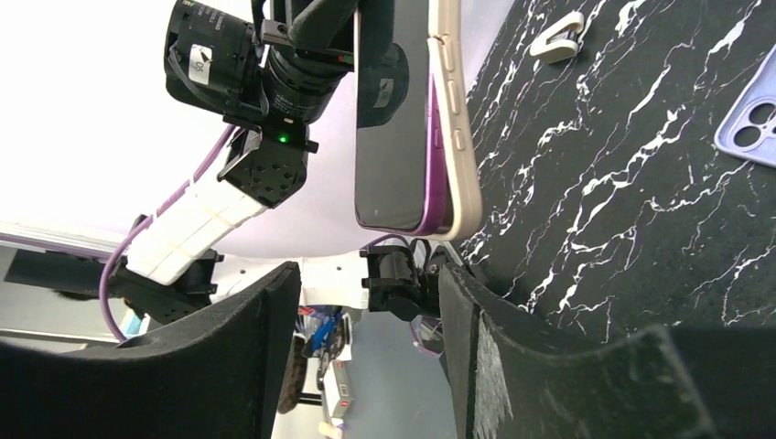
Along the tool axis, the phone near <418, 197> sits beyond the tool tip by 1.2 centimeters.
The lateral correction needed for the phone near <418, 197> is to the right.
